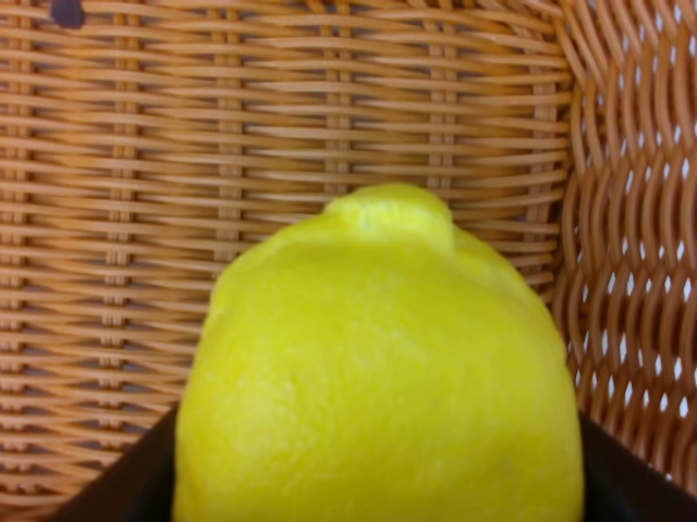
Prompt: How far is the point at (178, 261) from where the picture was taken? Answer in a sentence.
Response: Seen from the camera, the point at (178, 261) lies at a depth of 19 centimetres.

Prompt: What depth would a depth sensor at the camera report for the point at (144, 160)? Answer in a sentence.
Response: The point at (144, 160) lies at roughly 19 centimetres from the camera.

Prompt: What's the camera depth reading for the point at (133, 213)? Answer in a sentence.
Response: Seen from the camera, the point at (133, 213) lies at a depth of 19 centimetres.

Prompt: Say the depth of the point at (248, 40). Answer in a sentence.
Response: The camera sees the point at (248, 40) at a depth of 18 centimetres.

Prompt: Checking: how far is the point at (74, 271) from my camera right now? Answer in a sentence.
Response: The distance between the lens and the point at (74, 271) is 19 centimetres.

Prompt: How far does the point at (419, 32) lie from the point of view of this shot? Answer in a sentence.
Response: The point at (419, 32) appears at a camera distance of 18 centimetres.

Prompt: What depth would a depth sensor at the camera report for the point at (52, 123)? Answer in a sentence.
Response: The point at (52, 123) appears at a camera distance of 18 centimetres.

